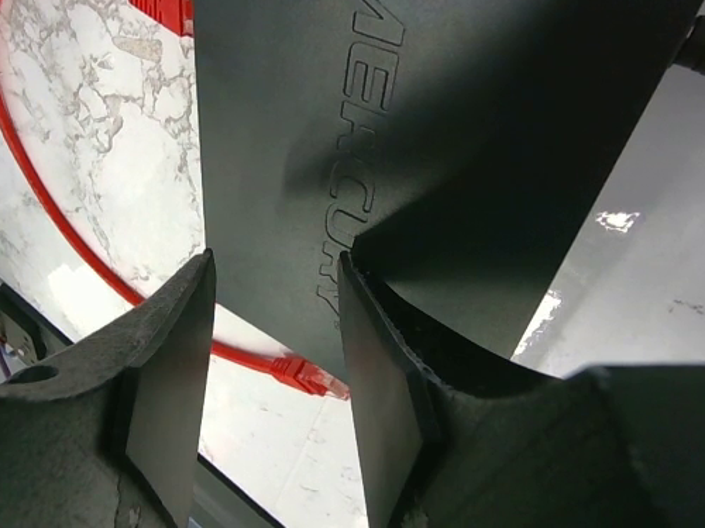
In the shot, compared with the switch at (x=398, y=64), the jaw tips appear lower.
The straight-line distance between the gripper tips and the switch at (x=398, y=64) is 66 mm.
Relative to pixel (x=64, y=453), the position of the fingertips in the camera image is higher.
